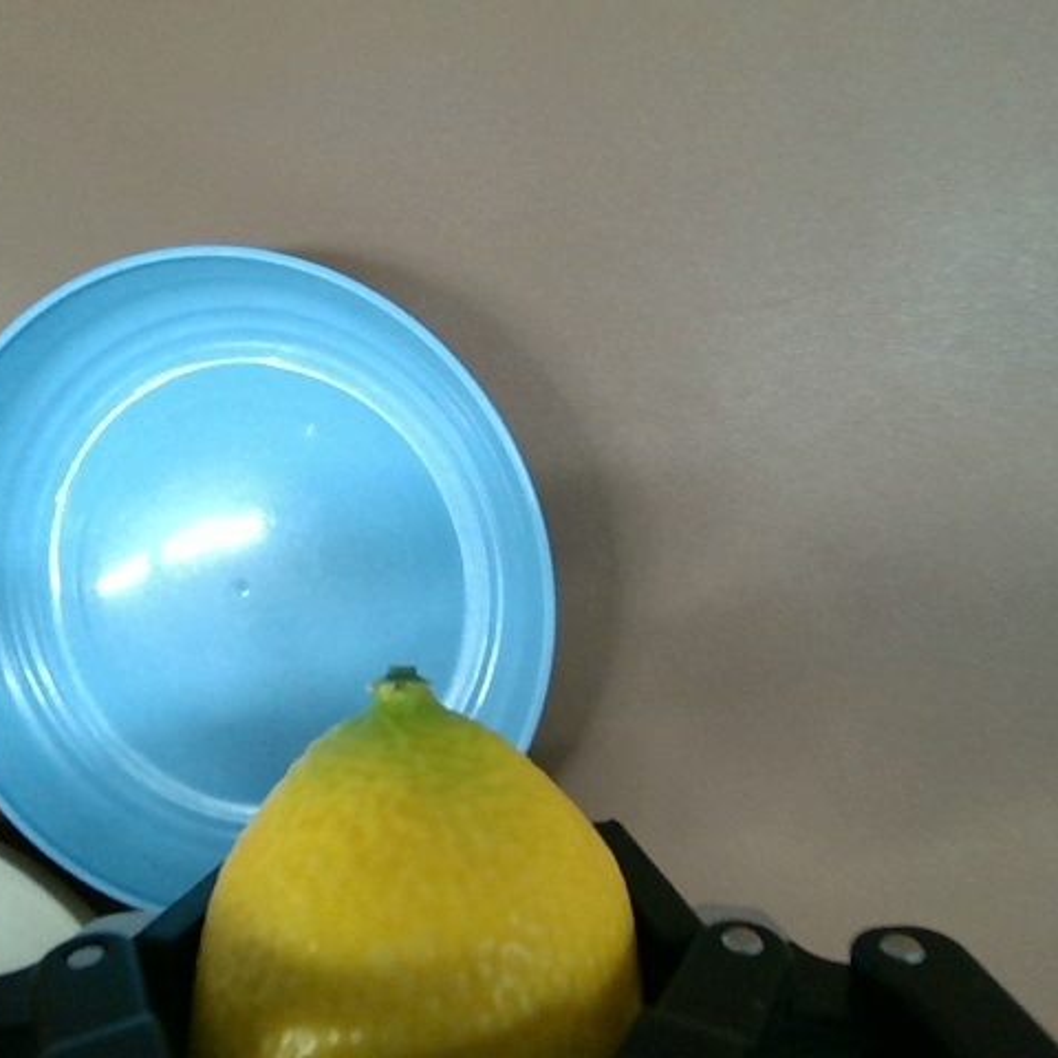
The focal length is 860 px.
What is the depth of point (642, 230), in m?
0.24
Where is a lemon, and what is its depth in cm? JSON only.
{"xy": [419, 902], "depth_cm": 9.4}
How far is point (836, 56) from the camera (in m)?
0.23
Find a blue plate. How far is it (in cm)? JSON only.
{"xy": [219, 494], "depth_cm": 26.0}
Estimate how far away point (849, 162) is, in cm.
22.7
